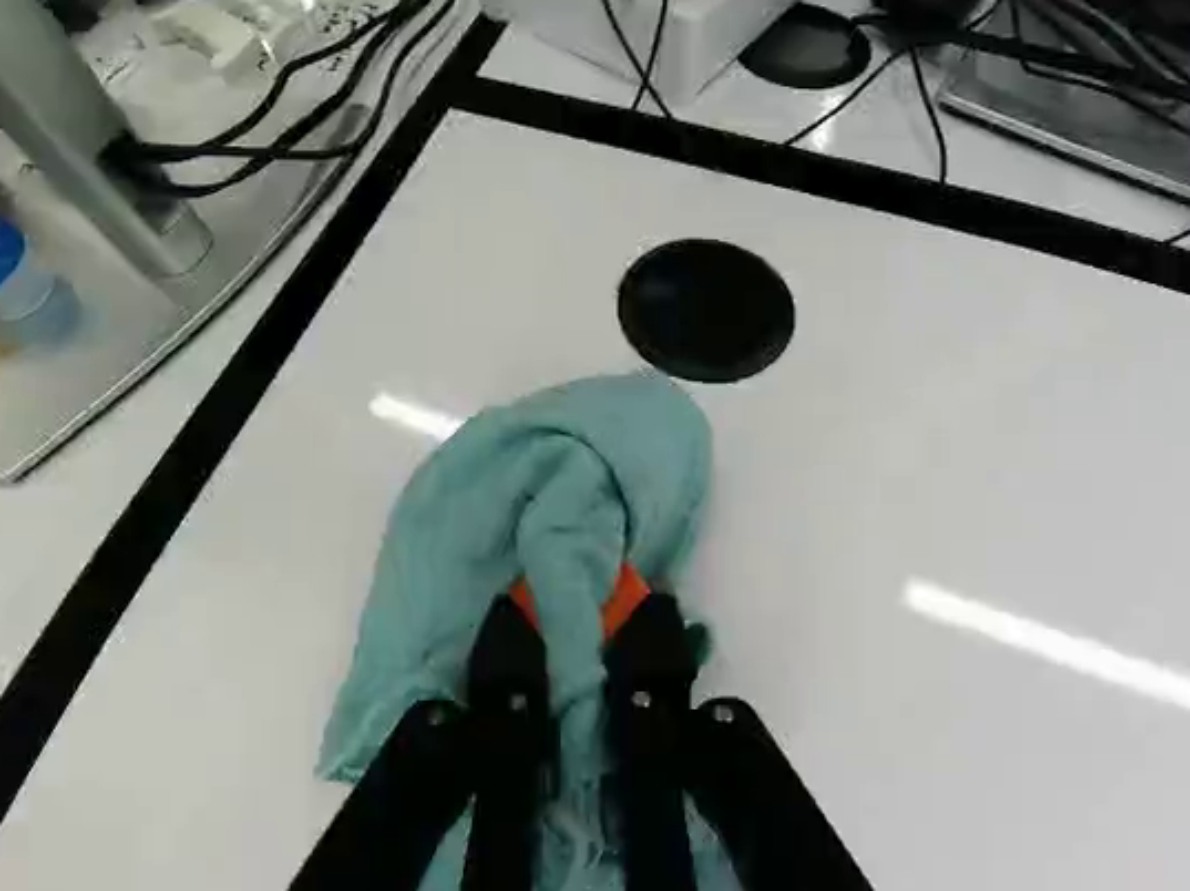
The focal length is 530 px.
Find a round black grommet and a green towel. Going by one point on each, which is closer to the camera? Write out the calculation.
Round black grommet: pixel (705, 306), depth ≈ 26.8 cm
Green towel: pixel (583, 473), depth ≈ 16.8 cm
Depths: 16.8 < 26.8
Closer to the camera: green towel
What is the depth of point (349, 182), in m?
0.368
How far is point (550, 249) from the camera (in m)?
0.283
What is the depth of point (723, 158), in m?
0.306
